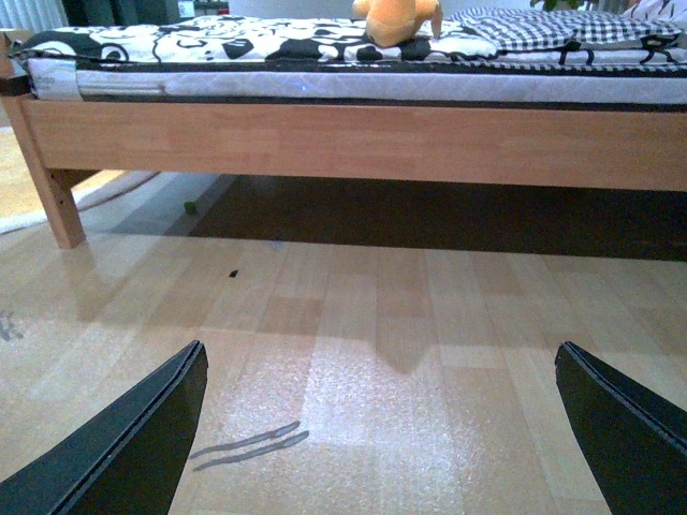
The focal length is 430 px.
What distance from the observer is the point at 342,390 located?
790 mm

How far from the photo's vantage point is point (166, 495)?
0.082 m

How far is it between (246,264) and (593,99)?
916mm

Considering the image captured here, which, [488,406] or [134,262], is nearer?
[488,406]

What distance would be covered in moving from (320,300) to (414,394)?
1.101 ft

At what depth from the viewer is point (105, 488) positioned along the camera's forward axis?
0.066 metres

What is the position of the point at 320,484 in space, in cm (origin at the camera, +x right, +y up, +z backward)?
(-3.4, -32.5, -62.0)

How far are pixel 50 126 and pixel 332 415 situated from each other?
99.0 cm

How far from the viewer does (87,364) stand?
2.767 ft

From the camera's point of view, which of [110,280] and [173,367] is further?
[110,280]

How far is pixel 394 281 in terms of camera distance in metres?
1.082

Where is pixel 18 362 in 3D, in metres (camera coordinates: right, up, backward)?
(-0.655, -0.202, -0.853)

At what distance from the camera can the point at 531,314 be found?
0.972 meters

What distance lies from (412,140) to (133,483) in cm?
98.0

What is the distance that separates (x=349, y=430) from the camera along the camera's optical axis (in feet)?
2.326

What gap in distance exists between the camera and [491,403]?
2.476 ft

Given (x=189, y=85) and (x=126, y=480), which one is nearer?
(x=126, y=480)
